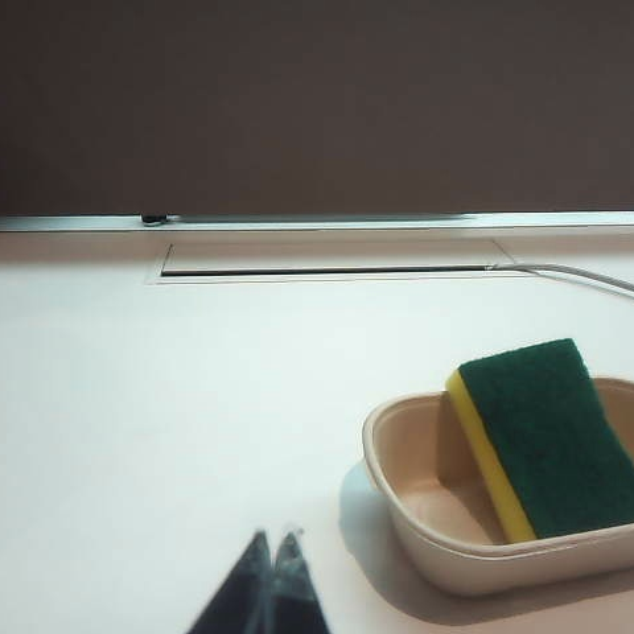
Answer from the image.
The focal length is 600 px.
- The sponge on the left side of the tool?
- No
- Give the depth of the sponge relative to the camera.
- About 11.3 in from the camera.
